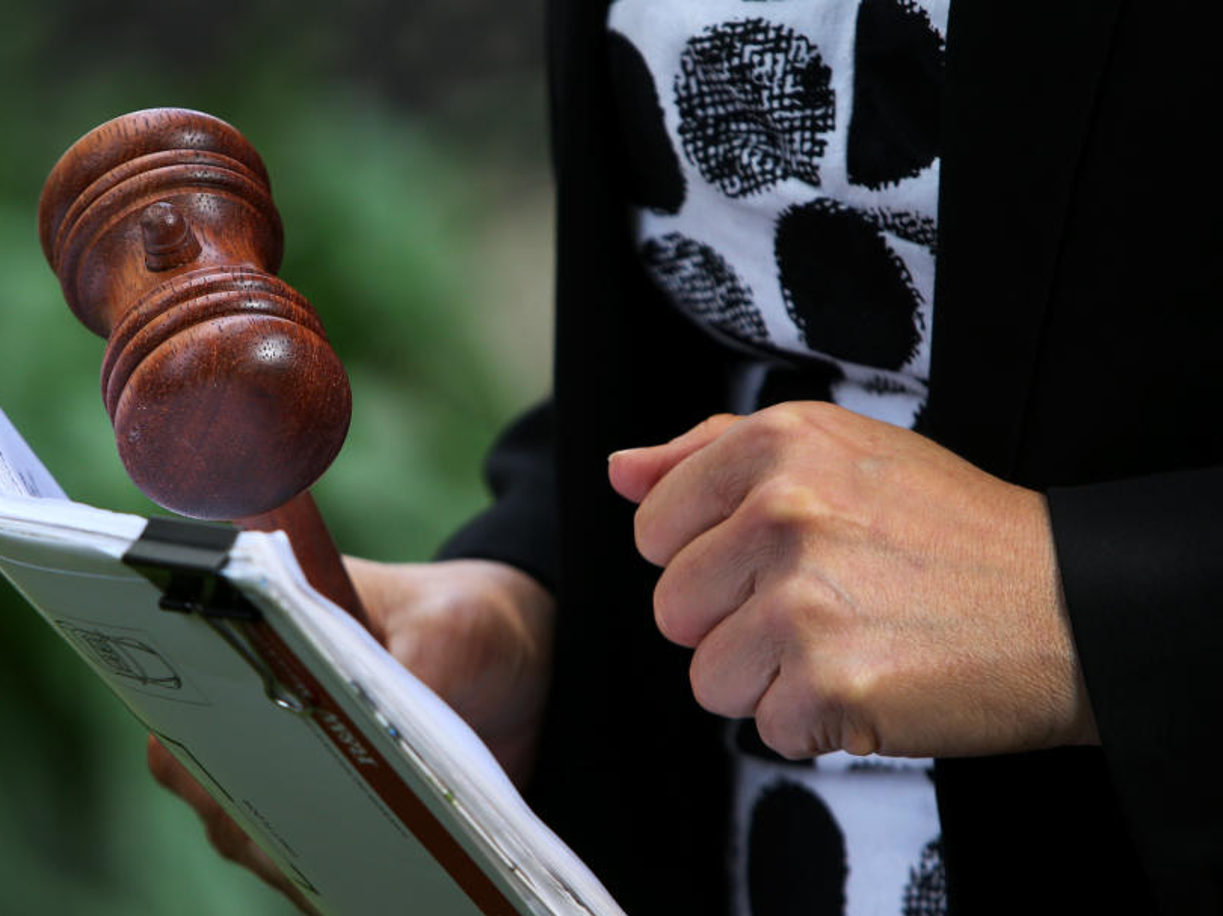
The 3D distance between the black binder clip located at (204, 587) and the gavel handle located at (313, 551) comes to 12.5 centimetres.
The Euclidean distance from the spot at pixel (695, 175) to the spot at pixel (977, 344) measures 11.8 centimetres.
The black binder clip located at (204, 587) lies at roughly 37.6 centimetres from the camera.
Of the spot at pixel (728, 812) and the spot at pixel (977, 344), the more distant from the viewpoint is the spot at pixel (728, 812).
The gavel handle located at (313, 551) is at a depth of 50.0 centimetres.
